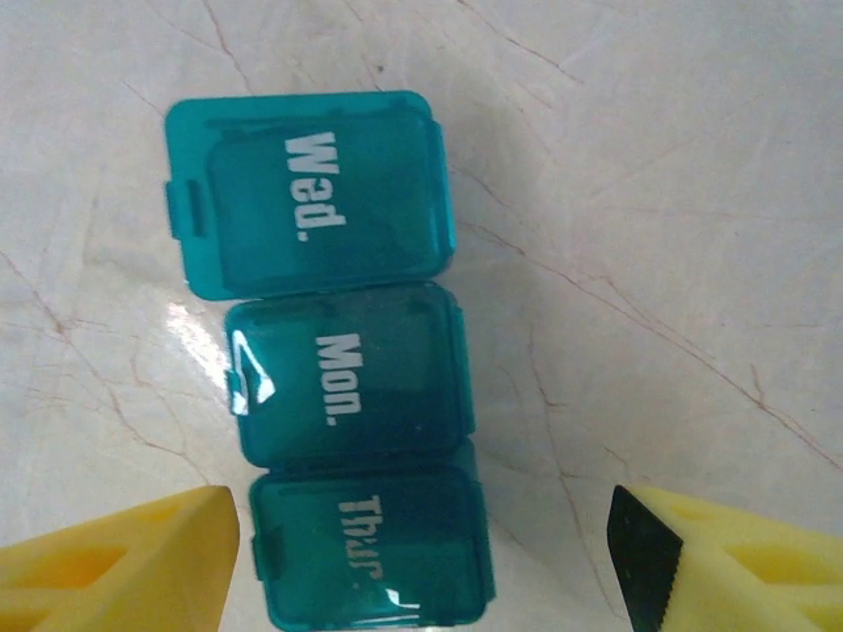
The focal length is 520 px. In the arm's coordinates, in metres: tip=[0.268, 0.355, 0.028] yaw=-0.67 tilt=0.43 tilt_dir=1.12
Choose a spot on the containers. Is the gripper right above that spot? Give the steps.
Containers: pixel (329, 395)
Spot straight below the gripper: (423, 512)
Offset right in the image ≈ -0.014 m
Offset up in the image ≈ 0.023 m
Image right, in the arm's axes = (cos(yaw), sin(yaw)) = (cos(-0.67), sin(-0.67)) = (0.784, -0.621)
Image up, in the arm's axes = (-sin(yaw), cos(yaw)) = (0.621, 0.784)
Move = offset right * image right + offset up * image up = -0.014 * (0.784, -0.621) + 0.023 * (0.621, 0.784) = (0.003, 0.027) m
Goal = tip + move = (0.268, 0.355) + (0.003, 0.027) = (0.271, 0.382) m
Distance to move = sqrt(0.003^2 + 0.027^2) = 0.027 m
Lined up (within 0.02 m)? 0.027 >= 0.02, so no
